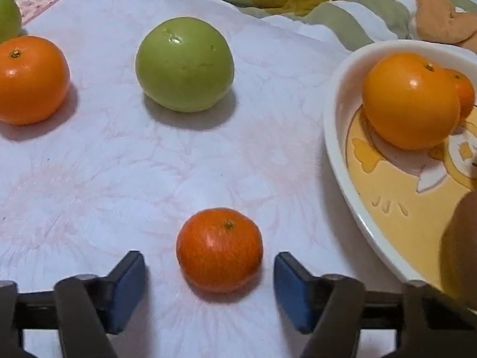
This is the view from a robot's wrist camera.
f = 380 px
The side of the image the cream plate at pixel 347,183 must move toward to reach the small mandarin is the left.
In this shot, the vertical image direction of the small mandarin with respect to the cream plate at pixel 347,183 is down.
